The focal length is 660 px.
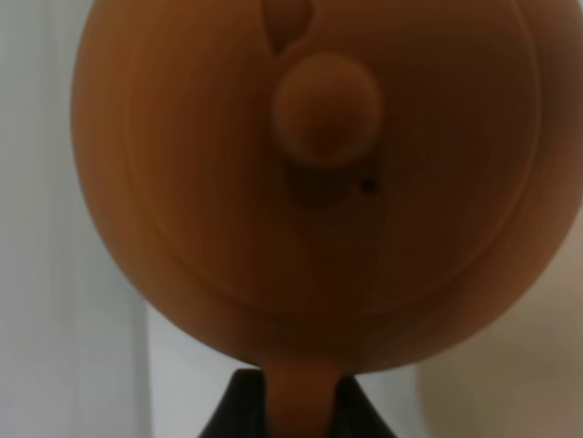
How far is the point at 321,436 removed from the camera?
95 mm

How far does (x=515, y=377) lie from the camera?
0.720ft

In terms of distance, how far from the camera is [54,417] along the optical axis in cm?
33.3

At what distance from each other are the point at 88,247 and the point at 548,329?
216mm

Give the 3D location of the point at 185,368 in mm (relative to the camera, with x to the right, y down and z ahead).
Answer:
(-52, 73, 323)

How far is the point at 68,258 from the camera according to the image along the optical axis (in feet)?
1.06

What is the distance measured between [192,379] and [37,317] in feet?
0.27

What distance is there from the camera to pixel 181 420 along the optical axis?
0.33 meters

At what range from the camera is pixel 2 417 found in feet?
1.05

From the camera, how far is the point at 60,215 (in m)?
0.32

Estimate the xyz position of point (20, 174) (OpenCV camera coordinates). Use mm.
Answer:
(-128, -21, 311)

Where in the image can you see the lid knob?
[327,108]

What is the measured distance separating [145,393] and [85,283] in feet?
0.21

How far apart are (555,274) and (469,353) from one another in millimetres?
39

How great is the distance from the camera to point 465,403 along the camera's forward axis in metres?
0.23

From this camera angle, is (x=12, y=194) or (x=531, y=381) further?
(x=12, y=194)

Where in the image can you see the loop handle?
[299, 399]

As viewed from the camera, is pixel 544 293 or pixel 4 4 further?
pixel 4 4
